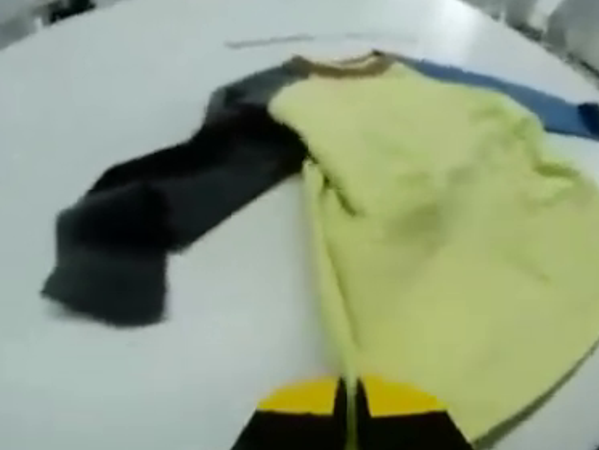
Tell me how far into the scene the point at column 546, row 29 sits, measured from the camera. -> Along the camera's viewing axis, the point at column 546, row 29 is 2381mm out.
quick check: the point at column 122, row 415 or the point at column 288, row 267 closer to cam? -> Of the point at column 122, row 415 and the point at column 288, row 267, the one in front from the camera's view is the point at column 122, row 415.
What distance is the point at column 98, row 330 from the camera at? -> Seen from the camera, the point at column 98, row 330 lies at a depth of 175mm.
depth from camera for the point at column 553, row 130 -> In this image, the depth of the point at column 553, row 130 is roughly 335mm.
Compute the depth of the point at column 309, row 172 in camera coordinates. -> Judging by eye, the point at column 309, row 172 is 237mm from the camera.
How far back from the lens is the point at column 553, row 121? -> The distance from the camera to the point at column 553, row 121 is 350mm.
